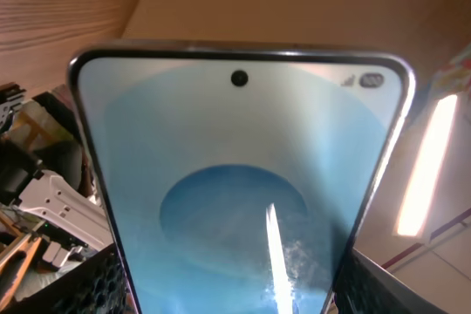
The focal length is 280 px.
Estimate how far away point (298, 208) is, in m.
0.08
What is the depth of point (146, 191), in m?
0.08
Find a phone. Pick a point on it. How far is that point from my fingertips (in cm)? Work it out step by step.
Where the fingertips would meet: at (229, 257), depth ≈ 9.5 cm
Phone: at (241, 133), depth ≈ 6.8 cm
Ahead = object depth − fingertip depth = 6.8 − 9.5 = -2.7 cm
Right of the fingertips ≈ 0.3 cm
Down from the fingertips ≈ -3.9 cm
Distance = √(ahead² + right² + down²) = √((-2.7)² + 0.3² + (-3.9)²) = 4.8 cm
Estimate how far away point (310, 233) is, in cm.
8.2
